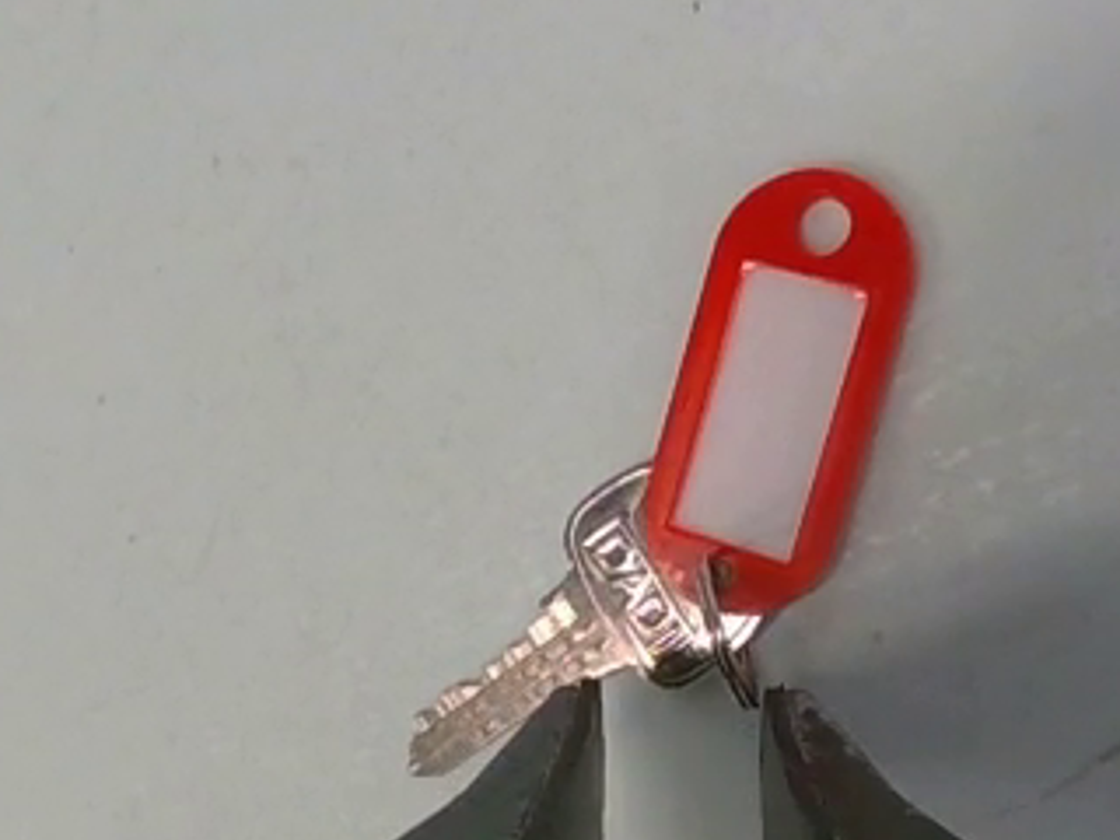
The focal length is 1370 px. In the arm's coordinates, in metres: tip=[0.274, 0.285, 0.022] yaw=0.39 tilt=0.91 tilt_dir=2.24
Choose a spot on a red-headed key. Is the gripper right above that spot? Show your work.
Red-headed key: pixel (810, 274)
Where the gripper would land: (707, 704)
Offset right in the image ≈ 0.014 m
Offset up in the image ≈ 0.048 m
Image right, in the arm's axes = (cos(yaw), sin(yaw)) = (cos(0.39), sin(0.39)) = (0.925, 0.380)
Image up, in the arm's axes = (-sin(yaw), cos(yaw)) = (-0.380, 0.925)
Move = offset right × image right + offset up × image up = 0.014 × (0.925, 0.380) + 0.048 × (-0.380, 0.925) = (-0.005, 0.050) m
Target = tip + move = (0.274, 0.285) + (-0.005, 0.050) = (0.269, 0.335) m
Distance to move = √((-0.005)² + 0.050²) = 0.050 m
Lined up (within 0.02 m)? 0.050 ≥ 0.02, so no
